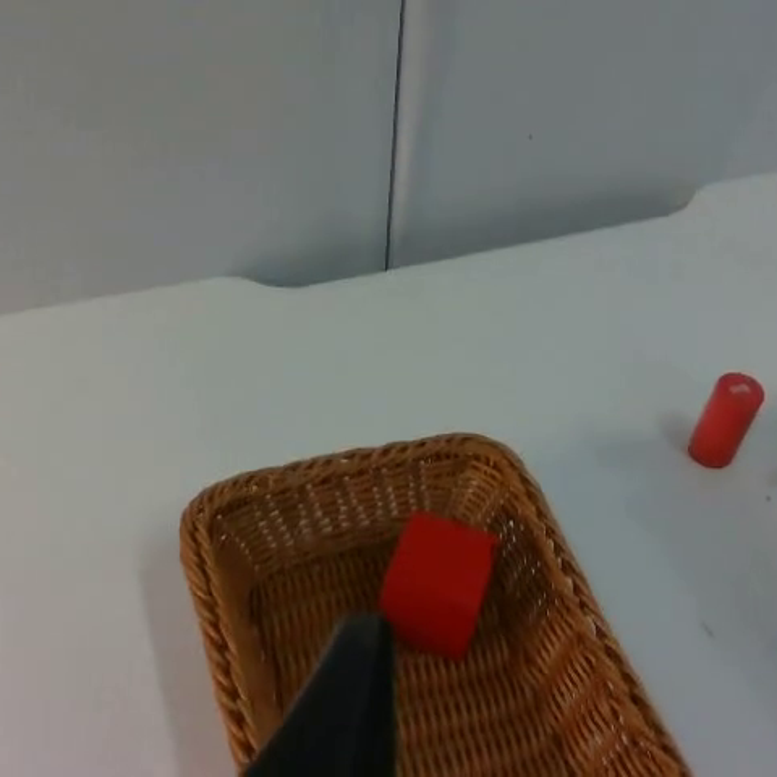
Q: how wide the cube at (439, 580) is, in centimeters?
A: 4.8 cm
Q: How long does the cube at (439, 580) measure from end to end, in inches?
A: 2.7 in
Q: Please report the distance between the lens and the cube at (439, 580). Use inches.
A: 19.0 in
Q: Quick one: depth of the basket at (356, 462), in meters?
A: 0.534 m
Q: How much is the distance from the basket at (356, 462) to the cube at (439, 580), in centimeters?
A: 8.6 cm
